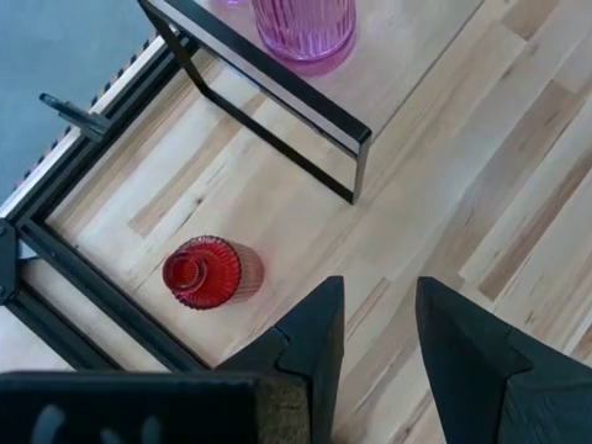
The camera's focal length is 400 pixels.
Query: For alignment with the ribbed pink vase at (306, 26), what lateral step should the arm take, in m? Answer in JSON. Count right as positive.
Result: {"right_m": -0.035}
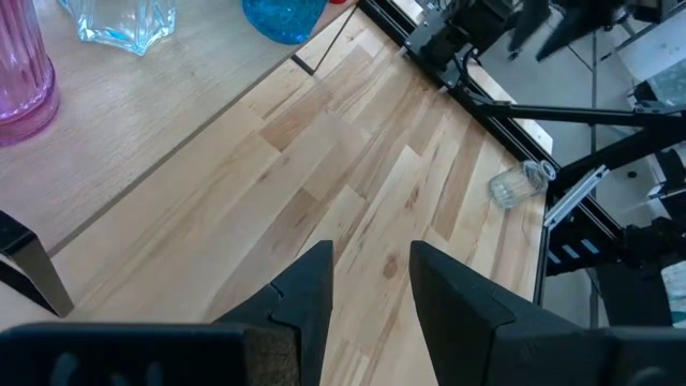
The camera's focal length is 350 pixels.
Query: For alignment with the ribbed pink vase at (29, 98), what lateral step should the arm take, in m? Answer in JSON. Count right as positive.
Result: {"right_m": -0.160}
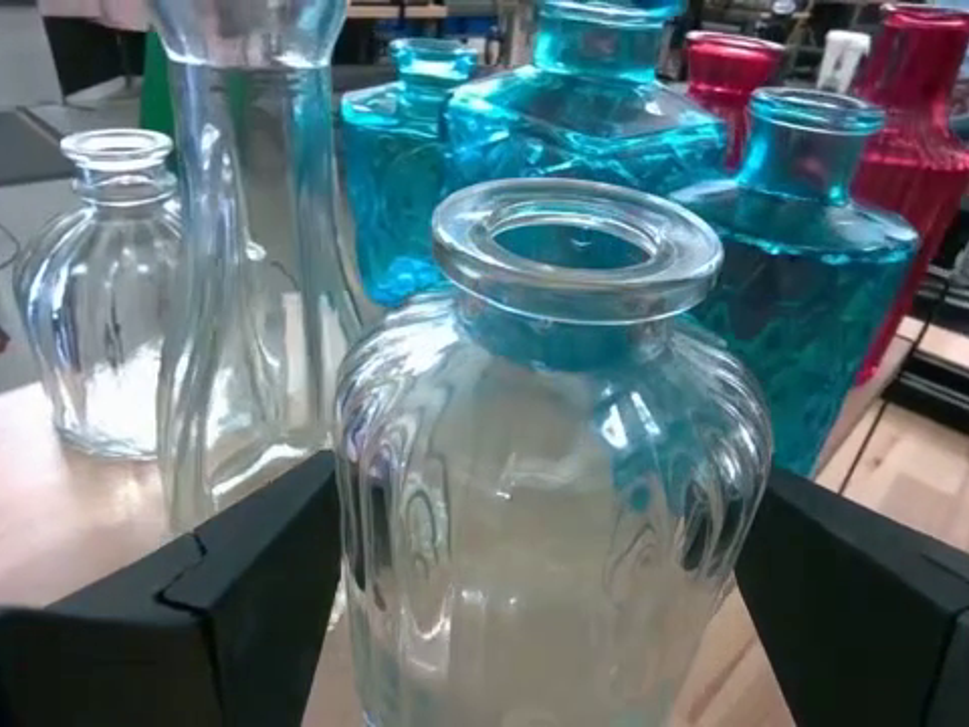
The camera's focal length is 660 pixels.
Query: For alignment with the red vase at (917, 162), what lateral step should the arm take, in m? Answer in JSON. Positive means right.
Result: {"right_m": 0.127}
